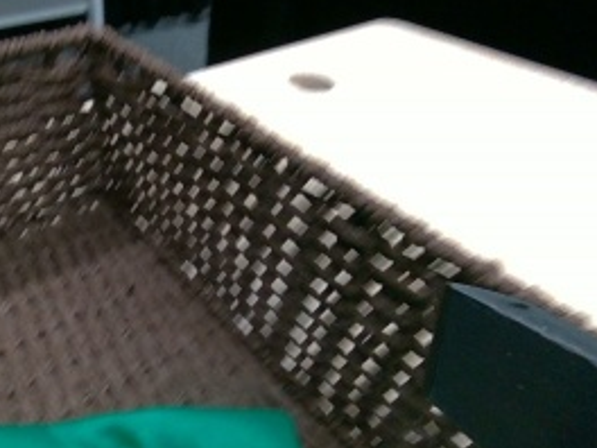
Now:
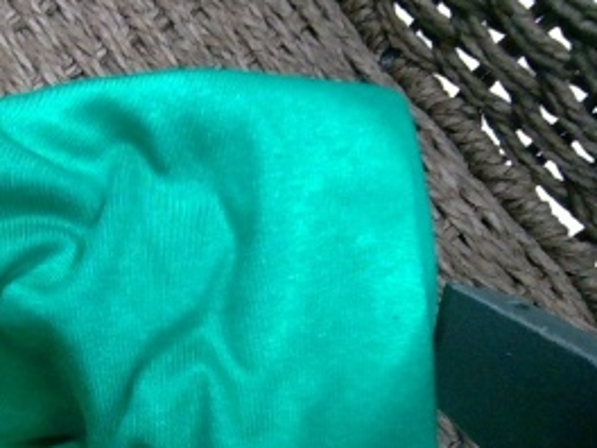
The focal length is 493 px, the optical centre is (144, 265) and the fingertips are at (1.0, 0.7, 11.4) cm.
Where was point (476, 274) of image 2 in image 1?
out of view
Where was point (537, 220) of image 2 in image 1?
out of view
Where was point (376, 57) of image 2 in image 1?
[280, 388]
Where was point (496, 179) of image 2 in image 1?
out of view
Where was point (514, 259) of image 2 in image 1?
out of view
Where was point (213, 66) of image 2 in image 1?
[178, 403]
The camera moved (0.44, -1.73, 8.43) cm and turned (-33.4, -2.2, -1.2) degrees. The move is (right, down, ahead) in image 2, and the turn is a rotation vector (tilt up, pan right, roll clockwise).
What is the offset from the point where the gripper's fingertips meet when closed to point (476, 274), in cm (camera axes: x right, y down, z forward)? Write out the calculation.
Same point in image 1: out of view, so can't triangulate
Depth ≈ 13.9 cm
Right of the camera = (x − centre x) × depth ÷ focal length = (476 − 144) × 13.9 ÷ 493 = 9.4 cm
Down from the camera = (y − centre y) × depth ÷ focal length = (274 − 265) × 13.9 ÷ 493 = 0.3 cm
From the fingertips = (right, down, depth) − fingertips = (9.4, 0.3, 13.9) − (1.0, 0.7, 11.4) = (8.4, -0.4, 2.5) cm
If I closed now, would that point be between the fingertips? no
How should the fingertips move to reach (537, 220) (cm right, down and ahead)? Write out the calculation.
Same point in image 1: out of view, so can't triangulate
Depth ≈ 14.1 cm
Right of the camera ≈ 11.4 cm
Down from the camera ≈ -1.3 cm
From the fingertips = (right, down, depth) − fingertips = (11.4, -1.3, 14.1) − (1.0, 0.7, 11.4) = (10.4, -2.0, 2.7) cm
If I closed now, would that point be between the fingertips? no
